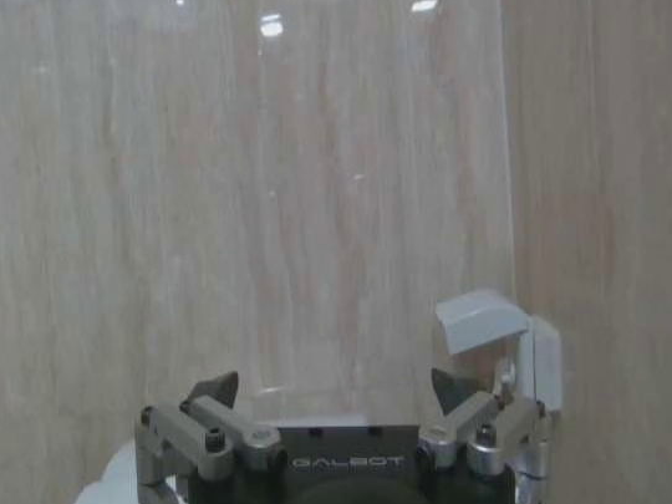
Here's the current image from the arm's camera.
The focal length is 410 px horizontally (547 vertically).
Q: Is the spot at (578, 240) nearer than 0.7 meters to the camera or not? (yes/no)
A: yes
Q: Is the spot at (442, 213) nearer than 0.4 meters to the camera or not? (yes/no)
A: no
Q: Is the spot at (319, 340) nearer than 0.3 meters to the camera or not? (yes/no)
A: no
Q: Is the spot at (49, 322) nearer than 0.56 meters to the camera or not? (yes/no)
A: no
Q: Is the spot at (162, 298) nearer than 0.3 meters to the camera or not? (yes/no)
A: no
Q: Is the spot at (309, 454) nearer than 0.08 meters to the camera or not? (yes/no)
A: no
